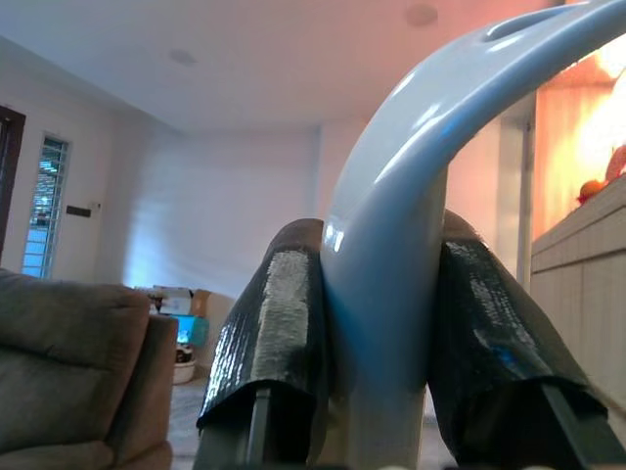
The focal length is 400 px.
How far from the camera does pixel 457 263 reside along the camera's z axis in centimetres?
6.9

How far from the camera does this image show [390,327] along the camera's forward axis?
0.067 metres

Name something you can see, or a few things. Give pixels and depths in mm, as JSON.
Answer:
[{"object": "handle", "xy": [392, 225], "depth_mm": 61}]

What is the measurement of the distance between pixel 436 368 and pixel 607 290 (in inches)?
39.59

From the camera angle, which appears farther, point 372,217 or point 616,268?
point 616,268

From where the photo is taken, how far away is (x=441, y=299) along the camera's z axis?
0.225 feet

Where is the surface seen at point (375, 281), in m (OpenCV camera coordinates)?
(0.010, 0.008, 0.064)

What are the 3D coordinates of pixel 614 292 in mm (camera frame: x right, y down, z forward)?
(632, 129, 824)

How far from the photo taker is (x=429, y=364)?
72mm

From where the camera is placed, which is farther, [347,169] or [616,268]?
[616,268]

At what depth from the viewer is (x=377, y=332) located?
0.068 m

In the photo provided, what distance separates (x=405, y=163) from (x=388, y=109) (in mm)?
14

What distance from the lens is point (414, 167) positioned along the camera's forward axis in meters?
0.058

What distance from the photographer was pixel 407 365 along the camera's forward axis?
7.1 centimetres

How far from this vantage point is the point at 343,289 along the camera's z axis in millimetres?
67
